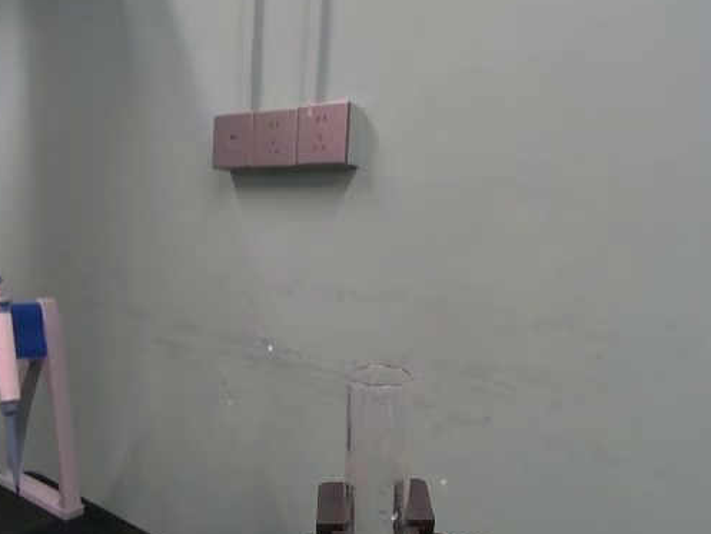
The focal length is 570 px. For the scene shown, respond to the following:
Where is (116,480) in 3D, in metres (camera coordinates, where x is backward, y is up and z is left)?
(-1.161, -0.456, 0.511)

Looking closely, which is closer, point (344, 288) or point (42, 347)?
point (42, 347)

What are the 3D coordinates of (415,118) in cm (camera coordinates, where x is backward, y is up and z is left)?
(-79.0, 20.4, -8.2)

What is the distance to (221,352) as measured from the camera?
38.84 inches

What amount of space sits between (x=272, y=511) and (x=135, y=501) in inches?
14.97

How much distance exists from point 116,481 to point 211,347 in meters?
0.43

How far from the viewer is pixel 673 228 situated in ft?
2.06

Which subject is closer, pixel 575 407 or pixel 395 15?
pixel 575 407

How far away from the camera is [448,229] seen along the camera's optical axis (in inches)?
30.08

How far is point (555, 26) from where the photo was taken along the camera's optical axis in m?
0.69

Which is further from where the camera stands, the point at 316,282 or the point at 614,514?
the point at 316,282

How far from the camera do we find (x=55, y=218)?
1257 mm

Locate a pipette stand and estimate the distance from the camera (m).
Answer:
(62, 413), 0.706 m

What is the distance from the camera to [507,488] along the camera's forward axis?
0.72m

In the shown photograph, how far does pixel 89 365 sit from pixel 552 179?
101.5 cm

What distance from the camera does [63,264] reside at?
48.83 inches

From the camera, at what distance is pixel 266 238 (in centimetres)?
92.9

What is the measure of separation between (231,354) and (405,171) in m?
0.44
